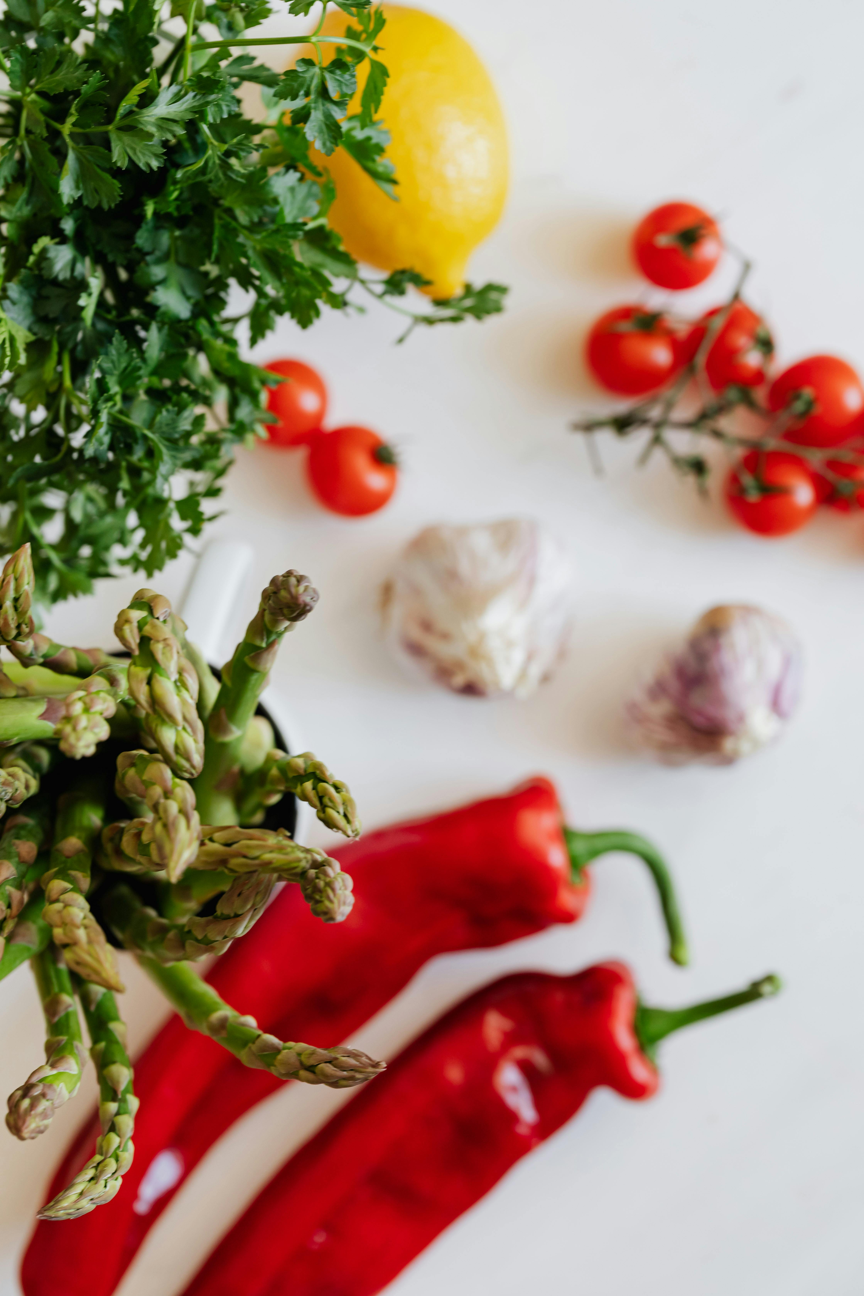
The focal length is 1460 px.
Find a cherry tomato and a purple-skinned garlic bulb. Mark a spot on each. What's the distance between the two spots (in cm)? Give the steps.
Cherry tomato: pixel (771, 493), depth ≈ 48.0 cm
Purple-skinned garlic bulb: pixel (481, 607), depth ≈ 46.5 cm
Gap in the image plane ≈ 10.3 cm
Depth gap = 48.0 - 46.5 = 1.5 cm
Straight-line distance = sqrt(gap in the image plane^2 + depth gap^2) = sqrt(10.3^2 + 1.5^2) = 10.4 cm
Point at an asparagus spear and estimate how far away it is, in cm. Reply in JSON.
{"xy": [248, 691], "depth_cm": 32.3}
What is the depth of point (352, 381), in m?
0.49
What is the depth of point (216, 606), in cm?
40.5
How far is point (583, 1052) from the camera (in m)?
0.47
